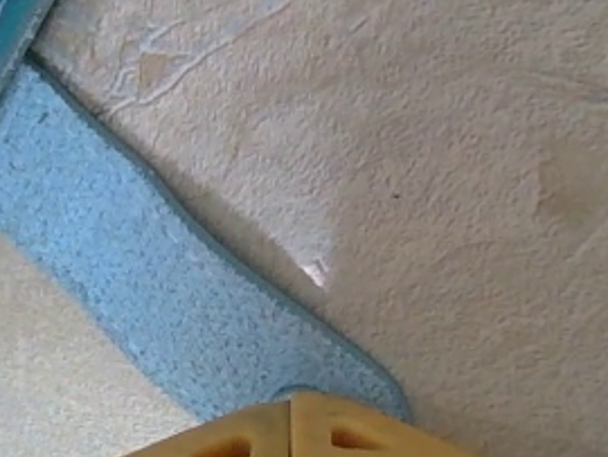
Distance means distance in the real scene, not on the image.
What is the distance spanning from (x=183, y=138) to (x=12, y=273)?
1.35 inches

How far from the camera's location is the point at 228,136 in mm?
90

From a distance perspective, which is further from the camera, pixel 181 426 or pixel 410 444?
pixel 181 426

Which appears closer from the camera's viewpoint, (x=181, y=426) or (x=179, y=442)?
(x=179, y=442)

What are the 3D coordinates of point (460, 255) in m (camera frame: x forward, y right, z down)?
(0.085, 0.015, 0.002)

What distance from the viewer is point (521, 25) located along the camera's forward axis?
7.4 centimetres

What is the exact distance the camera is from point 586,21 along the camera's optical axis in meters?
0.072

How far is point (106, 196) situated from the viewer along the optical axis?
0.098 meters

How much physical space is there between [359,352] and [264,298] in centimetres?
1.1

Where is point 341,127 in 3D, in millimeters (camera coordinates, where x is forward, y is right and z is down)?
(85, 4, -10)

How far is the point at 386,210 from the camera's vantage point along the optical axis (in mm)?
87

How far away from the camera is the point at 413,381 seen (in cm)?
9.4

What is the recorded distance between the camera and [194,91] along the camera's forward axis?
0.090 m

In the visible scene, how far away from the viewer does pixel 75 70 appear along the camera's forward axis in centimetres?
9.5

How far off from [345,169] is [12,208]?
0.042 m

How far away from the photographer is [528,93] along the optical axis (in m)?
0.076

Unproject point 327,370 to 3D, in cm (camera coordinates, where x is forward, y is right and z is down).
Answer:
(9.5, 0.2, 1.5)

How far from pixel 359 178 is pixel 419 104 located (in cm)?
1.0

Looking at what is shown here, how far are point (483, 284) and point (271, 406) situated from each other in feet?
0.080
